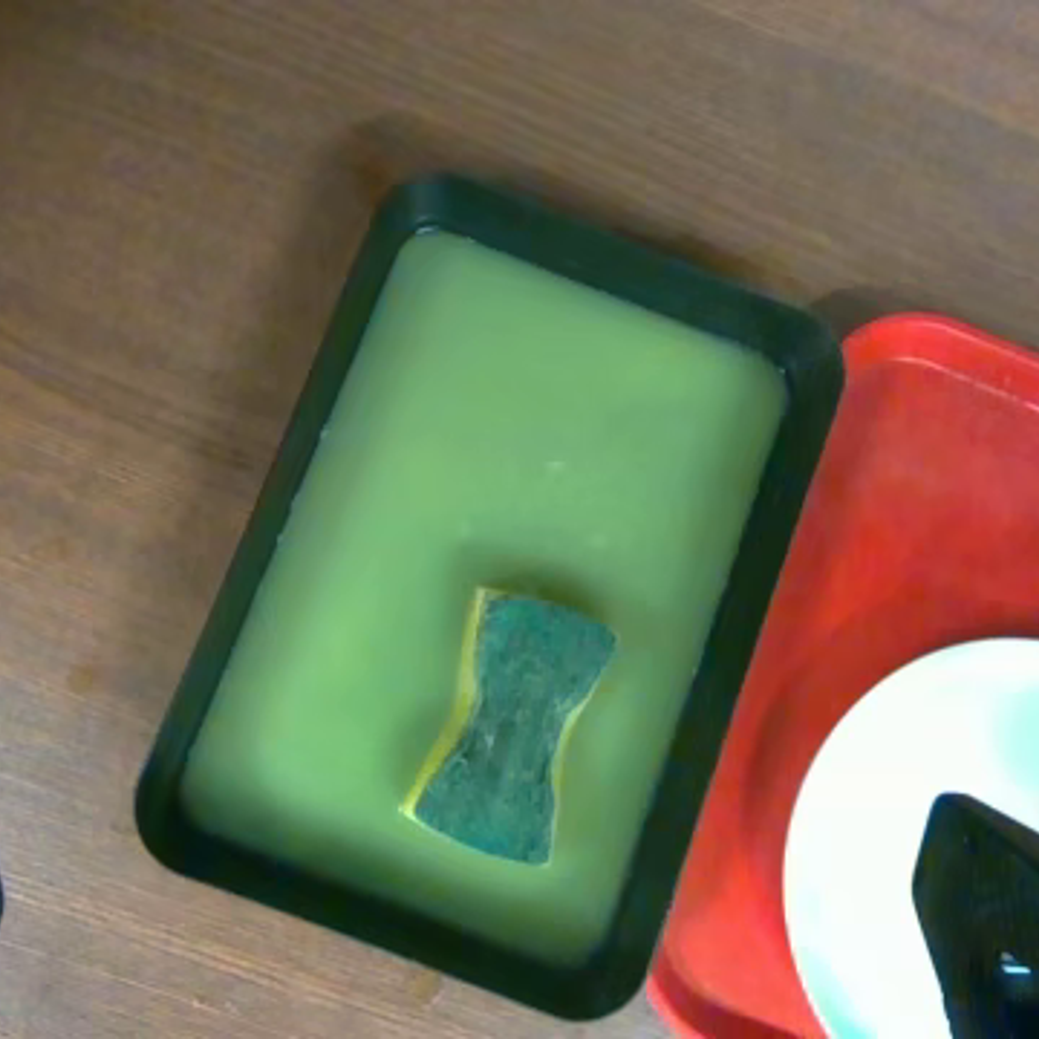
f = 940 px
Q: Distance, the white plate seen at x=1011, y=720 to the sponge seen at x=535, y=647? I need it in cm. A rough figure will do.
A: roughly 20 cm
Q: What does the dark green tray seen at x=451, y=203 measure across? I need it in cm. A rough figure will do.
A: roughly 19 cm
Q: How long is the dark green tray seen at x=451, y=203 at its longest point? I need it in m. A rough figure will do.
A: roughly 0.28 m
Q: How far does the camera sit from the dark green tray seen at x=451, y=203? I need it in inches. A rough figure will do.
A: roughly 14 in
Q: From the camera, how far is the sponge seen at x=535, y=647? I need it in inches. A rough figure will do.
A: roughly 14 in
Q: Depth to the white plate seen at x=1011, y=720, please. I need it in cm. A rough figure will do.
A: roughly 38 cm
